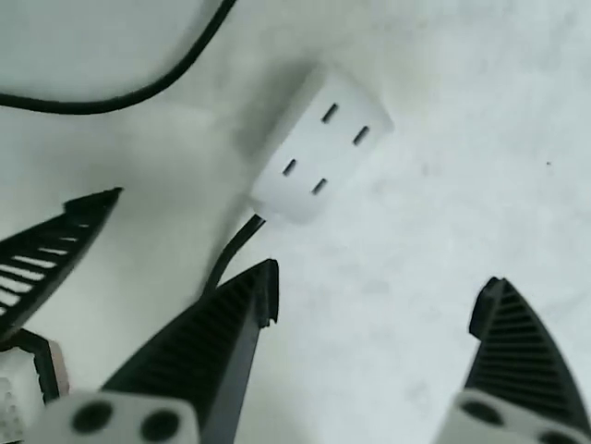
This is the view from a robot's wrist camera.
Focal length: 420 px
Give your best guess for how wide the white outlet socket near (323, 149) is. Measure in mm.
Probably around 32 mm.
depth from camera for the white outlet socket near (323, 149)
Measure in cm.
14.7 cm.
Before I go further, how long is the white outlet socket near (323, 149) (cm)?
around 6.2 cm
